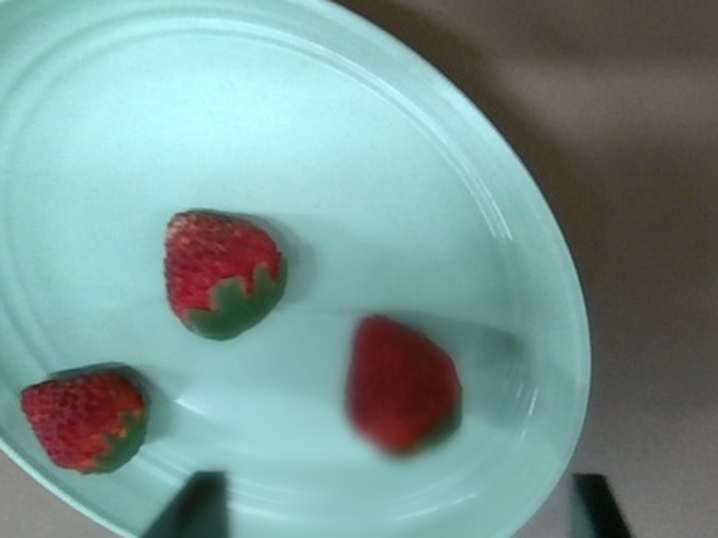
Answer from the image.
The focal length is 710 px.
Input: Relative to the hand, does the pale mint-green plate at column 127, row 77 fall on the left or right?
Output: left
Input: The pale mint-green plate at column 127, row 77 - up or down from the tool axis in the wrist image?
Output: up
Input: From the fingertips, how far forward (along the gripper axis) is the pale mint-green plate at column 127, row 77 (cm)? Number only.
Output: 2.6
